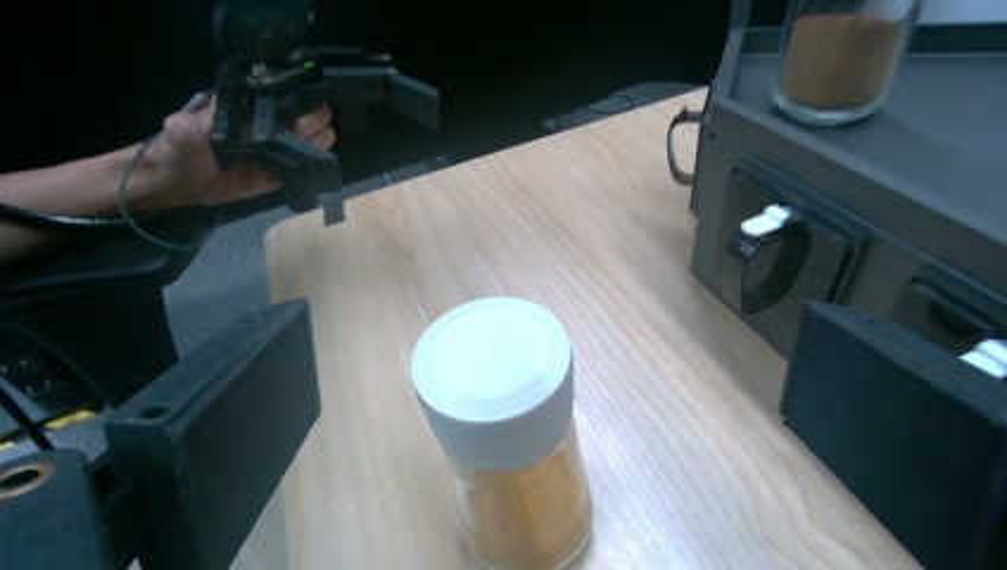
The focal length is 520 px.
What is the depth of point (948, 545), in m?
0.071
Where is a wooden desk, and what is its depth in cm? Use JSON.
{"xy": [559, 238], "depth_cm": 50.4}
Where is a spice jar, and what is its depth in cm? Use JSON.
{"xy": [504, 433], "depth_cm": 18.9}
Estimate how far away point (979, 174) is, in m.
0.264
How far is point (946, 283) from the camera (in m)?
0.231
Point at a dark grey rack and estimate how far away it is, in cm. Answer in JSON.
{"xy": [832, 179], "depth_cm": 27.0}
